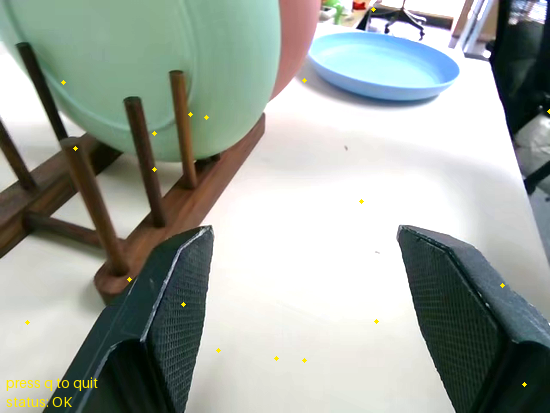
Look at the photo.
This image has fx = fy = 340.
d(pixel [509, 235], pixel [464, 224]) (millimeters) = 33
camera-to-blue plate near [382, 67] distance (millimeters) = 482
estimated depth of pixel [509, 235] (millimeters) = 256
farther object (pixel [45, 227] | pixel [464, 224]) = pixel [464, 224]
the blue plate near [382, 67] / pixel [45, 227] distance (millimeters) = 455
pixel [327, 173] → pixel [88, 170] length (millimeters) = 195
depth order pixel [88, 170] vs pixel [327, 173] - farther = pixel [327, 173]
